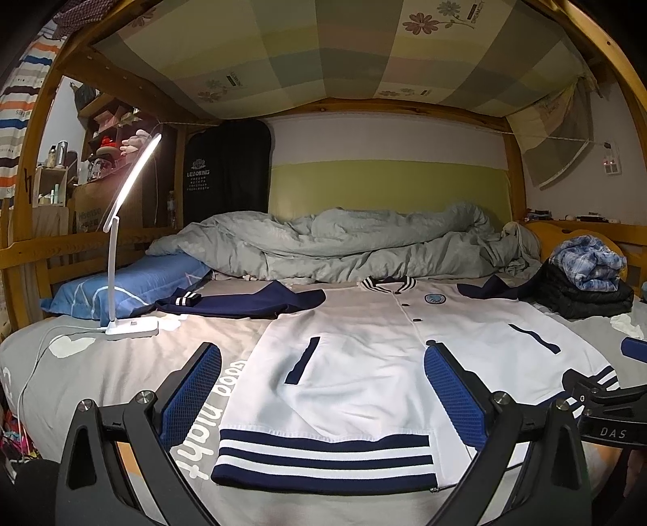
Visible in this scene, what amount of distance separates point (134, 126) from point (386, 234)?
5.601 feet

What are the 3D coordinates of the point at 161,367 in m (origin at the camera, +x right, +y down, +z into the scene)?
(-0.248, 0.146, 0.304)

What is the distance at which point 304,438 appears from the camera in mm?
199

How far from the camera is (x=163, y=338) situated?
411 millimetres

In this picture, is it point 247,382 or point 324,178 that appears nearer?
point 247,382

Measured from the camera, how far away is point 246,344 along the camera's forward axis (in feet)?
1.368

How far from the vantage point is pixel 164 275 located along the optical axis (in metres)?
0.681

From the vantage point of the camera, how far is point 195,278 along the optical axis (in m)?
0.849

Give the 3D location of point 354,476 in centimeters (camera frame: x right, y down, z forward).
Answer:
(2.5, 16.8, 15.2)

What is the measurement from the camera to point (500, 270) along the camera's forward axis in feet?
2.954

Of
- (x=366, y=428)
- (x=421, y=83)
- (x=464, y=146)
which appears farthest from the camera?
(x=464, y=146)

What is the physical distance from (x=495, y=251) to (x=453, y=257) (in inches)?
10.31

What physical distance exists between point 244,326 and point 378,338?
26.9 cm

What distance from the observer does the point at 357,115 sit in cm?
116.5

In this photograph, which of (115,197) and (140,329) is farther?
(140,329)

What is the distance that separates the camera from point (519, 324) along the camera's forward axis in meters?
0.384

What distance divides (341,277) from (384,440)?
71.2 centimetres
